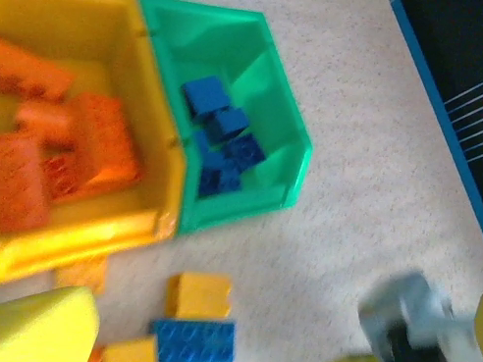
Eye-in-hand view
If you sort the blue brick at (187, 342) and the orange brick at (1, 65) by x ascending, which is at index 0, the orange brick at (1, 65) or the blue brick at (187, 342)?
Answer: the orange brick
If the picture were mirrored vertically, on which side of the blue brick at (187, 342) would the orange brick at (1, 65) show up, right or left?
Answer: left
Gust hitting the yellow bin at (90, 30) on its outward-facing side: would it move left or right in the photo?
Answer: right
